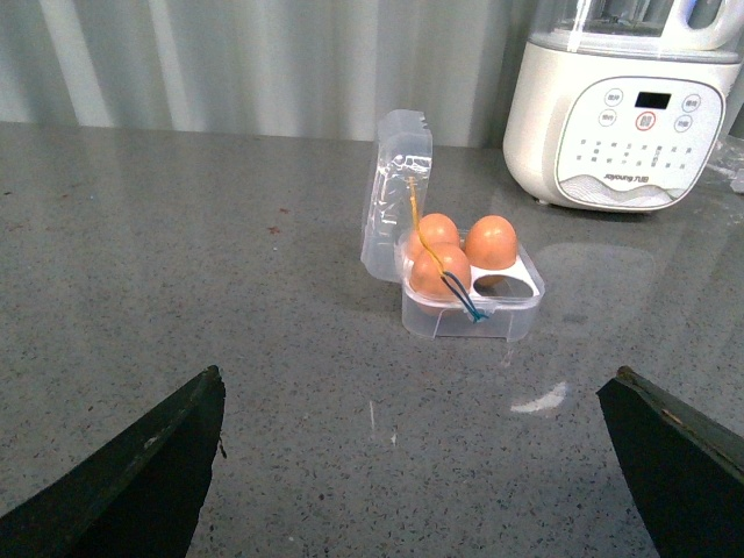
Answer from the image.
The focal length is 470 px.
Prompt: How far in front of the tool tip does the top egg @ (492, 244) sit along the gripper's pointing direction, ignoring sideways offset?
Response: Approx. 9.3 in.

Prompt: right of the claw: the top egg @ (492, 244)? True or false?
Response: True.

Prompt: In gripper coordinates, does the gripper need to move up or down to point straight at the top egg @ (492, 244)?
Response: Down.

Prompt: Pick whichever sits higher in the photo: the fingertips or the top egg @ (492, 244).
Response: The top egg @ (492, 244).

